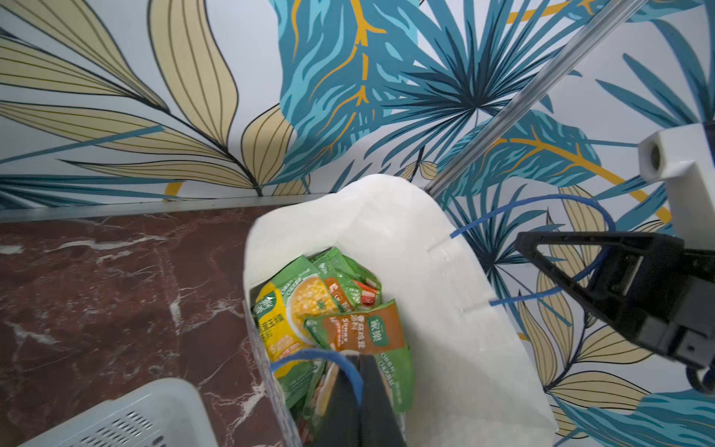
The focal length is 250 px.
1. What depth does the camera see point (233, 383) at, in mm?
Looks like 359 mm.
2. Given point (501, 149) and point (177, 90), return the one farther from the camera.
Point (501, 149).
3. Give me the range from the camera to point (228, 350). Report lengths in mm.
I'd say 375 mm.
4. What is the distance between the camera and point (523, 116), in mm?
Approximately 597 mm.
